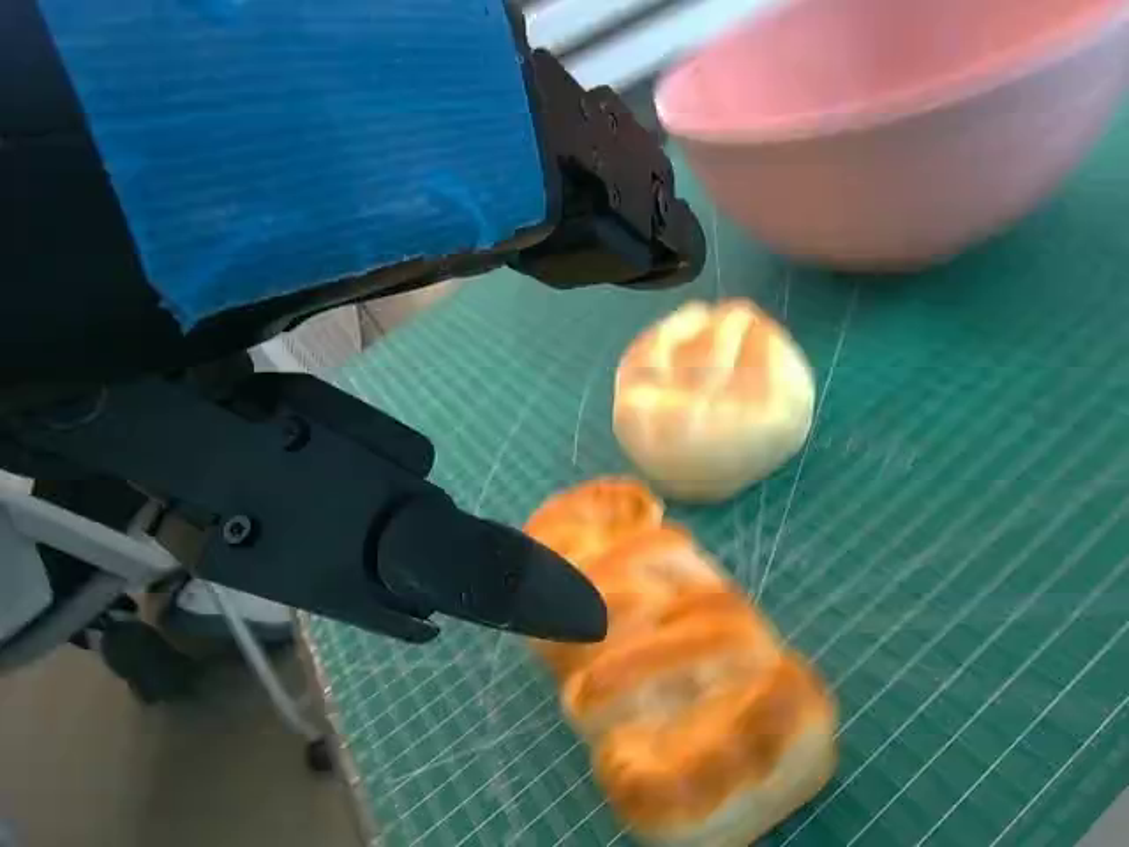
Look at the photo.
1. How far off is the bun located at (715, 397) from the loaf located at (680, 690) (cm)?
11.2cm
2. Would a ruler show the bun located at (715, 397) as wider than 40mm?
yes
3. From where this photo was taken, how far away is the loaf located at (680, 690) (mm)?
165mm
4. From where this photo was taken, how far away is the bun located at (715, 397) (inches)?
9.7in
